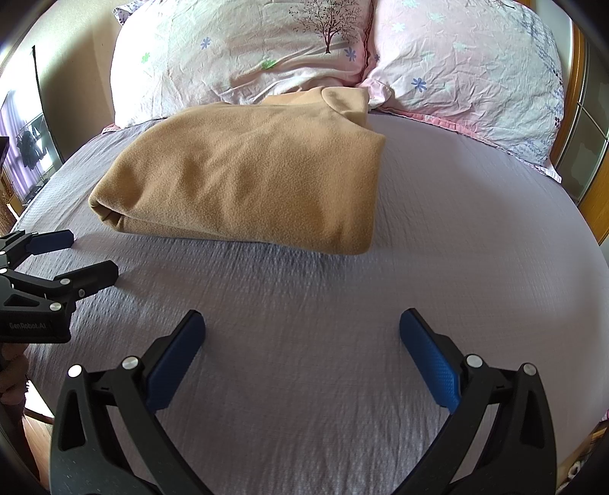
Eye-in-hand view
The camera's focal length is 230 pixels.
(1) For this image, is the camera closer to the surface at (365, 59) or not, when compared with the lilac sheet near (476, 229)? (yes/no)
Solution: no
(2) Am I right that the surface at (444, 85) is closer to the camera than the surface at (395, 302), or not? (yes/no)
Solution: no
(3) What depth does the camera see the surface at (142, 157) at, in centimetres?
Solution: 13.0 cm
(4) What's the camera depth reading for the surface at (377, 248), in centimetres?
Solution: 15.5 cm
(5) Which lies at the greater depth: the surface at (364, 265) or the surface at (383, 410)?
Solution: the surface at (364, 265)
